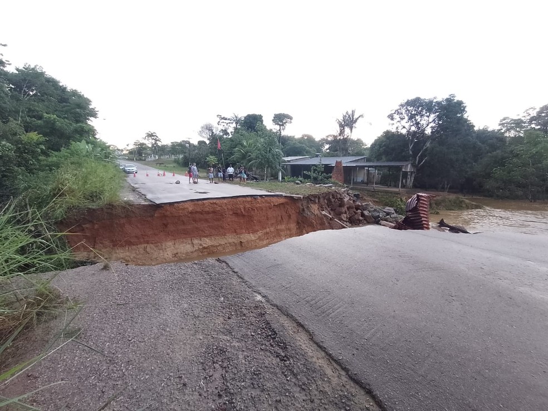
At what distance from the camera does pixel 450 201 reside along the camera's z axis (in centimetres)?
1850

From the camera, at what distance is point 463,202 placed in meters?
18.5

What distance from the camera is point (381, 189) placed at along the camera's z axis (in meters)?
23.5

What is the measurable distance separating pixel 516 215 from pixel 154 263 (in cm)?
2047

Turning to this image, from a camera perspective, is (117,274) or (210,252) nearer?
(117,274)

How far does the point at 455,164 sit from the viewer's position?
22.2 meters

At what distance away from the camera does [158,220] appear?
7.14m

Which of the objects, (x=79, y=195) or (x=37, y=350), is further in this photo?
(x=79, y=195)

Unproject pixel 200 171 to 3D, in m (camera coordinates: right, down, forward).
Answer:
(-9.75, -4.56, 32.25)

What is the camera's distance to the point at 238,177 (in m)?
20.8

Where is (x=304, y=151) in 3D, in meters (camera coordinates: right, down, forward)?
(5.59, -10.01, 44.66)

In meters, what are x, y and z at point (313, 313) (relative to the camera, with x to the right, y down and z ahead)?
(0.43, 1.16, 2.61)

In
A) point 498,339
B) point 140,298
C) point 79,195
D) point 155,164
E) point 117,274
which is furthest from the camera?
point 155,164

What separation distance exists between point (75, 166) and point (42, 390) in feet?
28.6

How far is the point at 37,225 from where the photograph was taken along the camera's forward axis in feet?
16.0

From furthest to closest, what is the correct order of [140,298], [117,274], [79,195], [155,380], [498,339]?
[79,195]
[117,274]
[140,298]
[498,339]
[155,380]

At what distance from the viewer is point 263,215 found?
8.85 meters

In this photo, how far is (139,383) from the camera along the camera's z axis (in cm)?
171

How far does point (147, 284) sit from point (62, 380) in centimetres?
155

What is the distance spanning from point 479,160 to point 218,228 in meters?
25.5

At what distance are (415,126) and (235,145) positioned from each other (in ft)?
61.5

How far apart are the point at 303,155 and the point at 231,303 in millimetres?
43319

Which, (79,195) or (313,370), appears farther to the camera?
(79,195)
